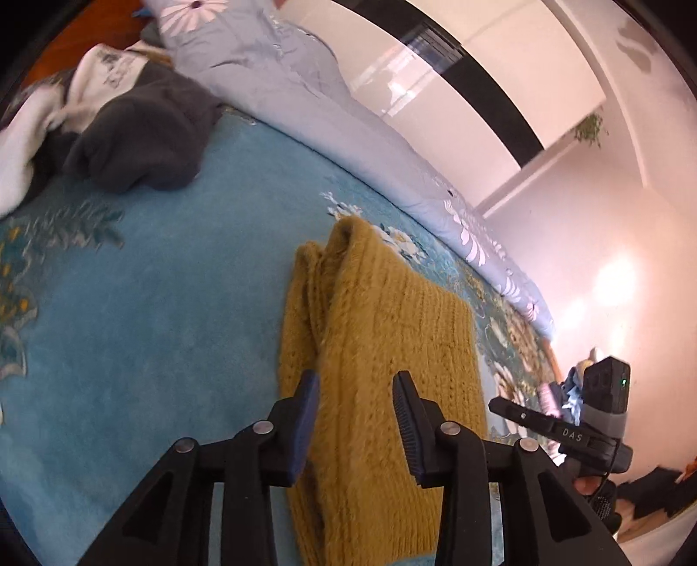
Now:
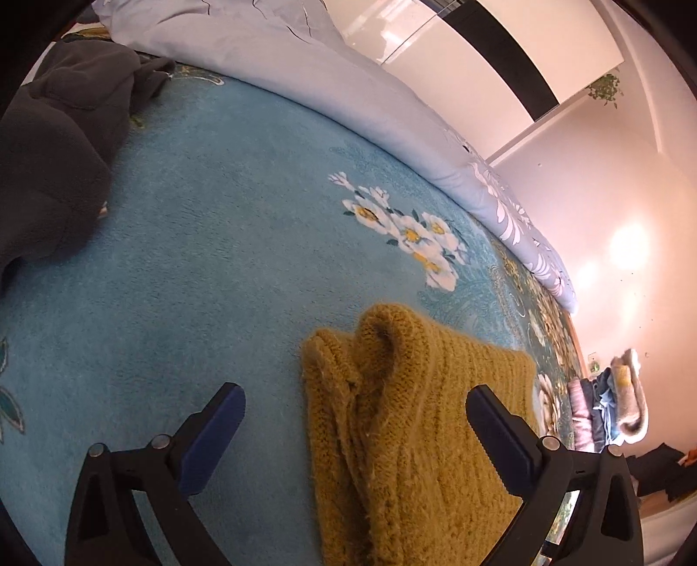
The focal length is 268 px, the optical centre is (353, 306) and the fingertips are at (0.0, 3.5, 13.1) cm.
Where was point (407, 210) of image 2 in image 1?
[376, 222]
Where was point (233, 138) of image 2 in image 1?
[262, 160]
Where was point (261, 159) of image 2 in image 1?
[278, 175]
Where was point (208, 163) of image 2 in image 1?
[248, 171]
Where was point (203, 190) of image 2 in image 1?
[246, 183]
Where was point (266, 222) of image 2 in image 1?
[279, 205]
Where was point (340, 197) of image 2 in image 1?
[326, 205]
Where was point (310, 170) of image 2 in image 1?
[308, 187]
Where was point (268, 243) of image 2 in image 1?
[278, 215]
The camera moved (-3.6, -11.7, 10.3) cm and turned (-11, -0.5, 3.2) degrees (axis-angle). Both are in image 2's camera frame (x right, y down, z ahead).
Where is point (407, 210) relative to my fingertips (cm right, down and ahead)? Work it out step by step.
Match in image 1: (376, 222)
Lens distortion: small
With the camera's turn undone = (376, 222) rotated by (11, 0.5, -3.2) degrees = (374, 160)
Disparity in y = 160 - 210 = -50 px
Pixels from centre = 160 - 306 = -146 px
Depth = (focal length * move down - pixels from centre * move ahead) / disparity = (268 * (-11.7) - (-146) * 10.3) / (-50) = (-3135.6 - (-1503.8)) / (-50) = -1631.8 / (-50) = 32.6 cm
Right of the camera: about 7.1 cm
Down from the camera: about -12.5 cm
Offset = (right, down, depth) - fingertips = (7.1, -12.5, 32.6) - (0.0, 3.5, 13.1) = (7.1, -16.0, 19.5) cm
Between the fingers? no
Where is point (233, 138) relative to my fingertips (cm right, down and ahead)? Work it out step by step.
Match in image 1: (262, 160)
Lens distortion: significant, but it mostly cancels in the depth
With the camera's turn undone = (262, 160) rotated by (11, 0.5, -3.2) degrees = (242, 92)
Disparity in y = 92 - 138 = -46 px
Pixels from centre = 92 - 306 = -214 px
Depth = (focal length * move down - pixels from centre * move ahead) / disparity = (268 * (-11.7) - (-214) * 10.3) / (-46) = (-3135.6 - (-2204.2)) / (-46) = -931.4 / (-46) = 20.2 cm
Right of the camera: about -11.5 cm
Down from the camera: about -16.2 cm
Offset = (right, down, depth) - fingertips = (-11.5, -16.2, 20.2) - (0.0, 3.5, 13.1) = (-11.5, -19.7, 7.1) cm
Between the fingers? no
